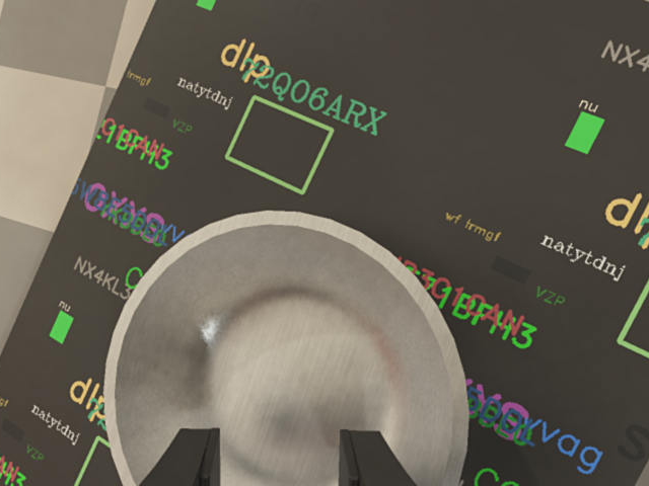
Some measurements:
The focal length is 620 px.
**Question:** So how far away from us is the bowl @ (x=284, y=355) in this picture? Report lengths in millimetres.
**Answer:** 151 millimetres.

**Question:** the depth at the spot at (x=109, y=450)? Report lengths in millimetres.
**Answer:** 166 millimetres.

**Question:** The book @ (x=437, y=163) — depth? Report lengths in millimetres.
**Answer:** 149 millimetres.

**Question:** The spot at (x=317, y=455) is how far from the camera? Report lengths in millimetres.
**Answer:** 147 millimetres.

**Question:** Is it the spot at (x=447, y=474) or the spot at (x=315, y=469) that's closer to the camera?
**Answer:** The spot at (x=447, y=474).

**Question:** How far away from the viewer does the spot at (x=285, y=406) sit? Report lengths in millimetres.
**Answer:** 150 millimetres.

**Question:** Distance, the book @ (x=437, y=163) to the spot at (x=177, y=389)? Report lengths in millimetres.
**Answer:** 84 millimetres.

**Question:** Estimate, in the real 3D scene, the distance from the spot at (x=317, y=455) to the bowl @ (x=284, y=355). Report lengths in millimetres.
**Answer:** 25 millimetres.

